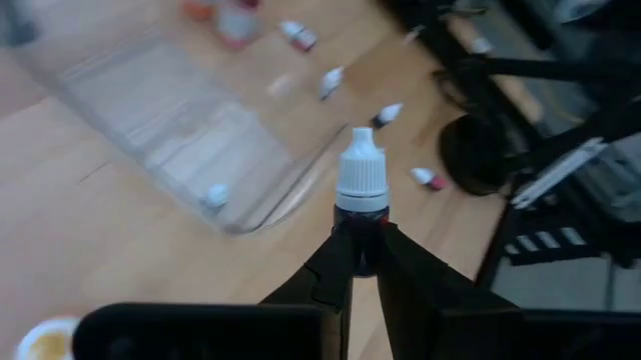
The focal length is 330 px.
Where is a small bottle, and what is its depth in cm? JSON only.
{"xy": [301, 36], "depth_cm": 42.1}
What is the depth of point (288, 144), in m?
0.375
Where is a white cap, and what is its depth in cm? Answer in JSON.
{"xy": [362, 186], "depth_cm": 10.3}
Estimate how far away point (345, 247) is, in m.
0.084
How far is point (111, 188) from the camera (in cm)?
28.0
